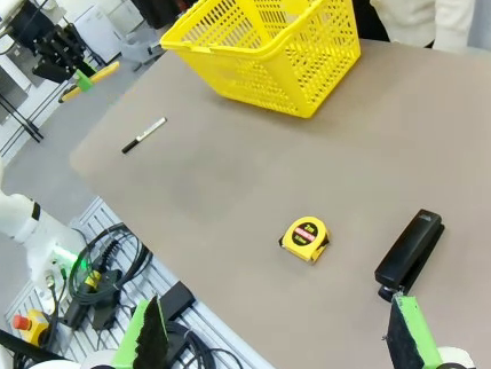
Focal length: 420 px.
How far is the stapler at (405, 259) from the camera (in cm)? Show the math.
Physical size ≈ 12.1 cm
Opposite edges: (381, 297), (436, 214)
Size in pixels = √((436 - 381)² + (297 - 214)²) = 100 px
Distance = focal length × physical size / size in pixels = 420 × 12.1 / 100 = 50.8 cm
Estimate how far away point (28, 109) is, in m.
3.921
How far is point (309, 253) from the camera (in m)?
0.547
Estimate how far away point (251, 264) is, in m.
0.611
